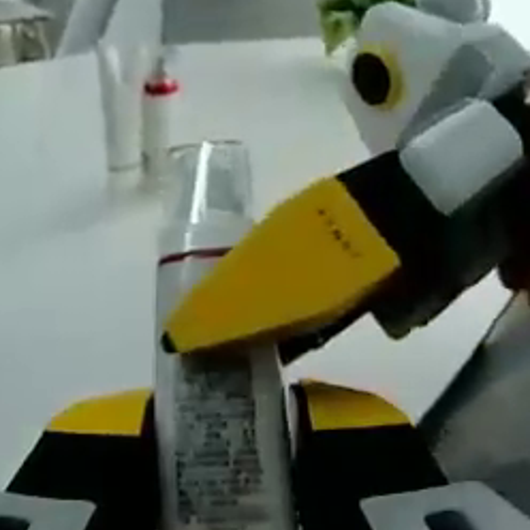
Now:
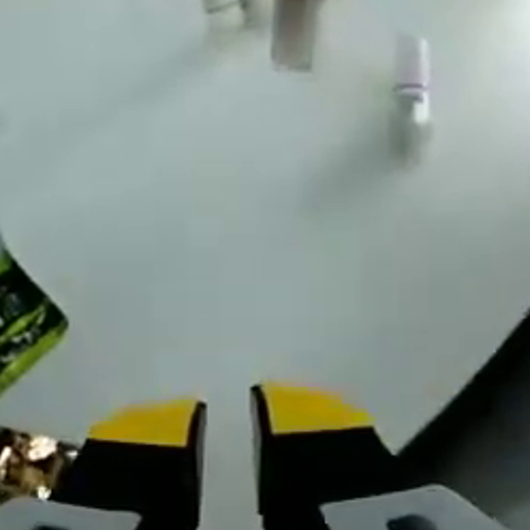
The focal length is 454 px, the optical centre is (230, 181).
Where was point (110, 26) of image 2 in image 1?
[21, 161]
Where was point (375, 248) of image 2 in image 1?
hidden
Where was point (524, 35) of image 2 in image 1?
hidden
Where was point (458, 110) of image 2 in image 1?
hidden
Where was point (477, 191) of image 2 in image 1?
[332, 368]
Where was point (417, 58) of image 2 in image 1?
hidden
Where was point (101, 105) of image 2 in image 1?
[1, 241]
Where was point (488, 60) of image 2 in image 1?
hidden
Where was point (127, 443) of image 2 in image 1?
on the gripper
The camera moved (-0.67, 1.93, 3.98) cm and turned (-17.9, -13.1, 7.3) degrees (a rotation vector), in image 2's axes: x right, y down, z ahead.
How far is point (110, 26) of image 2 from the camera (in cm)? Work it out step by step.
Same point in image 1: (21, 161)
Lens distortion: too large to triangulate
Depth by eye ~ 56.8 cm
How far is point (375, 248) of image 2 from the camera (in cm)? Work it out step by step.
Same point in image 1: hidden, so can't triangulate
Depth by eye ~ 26.4 cm
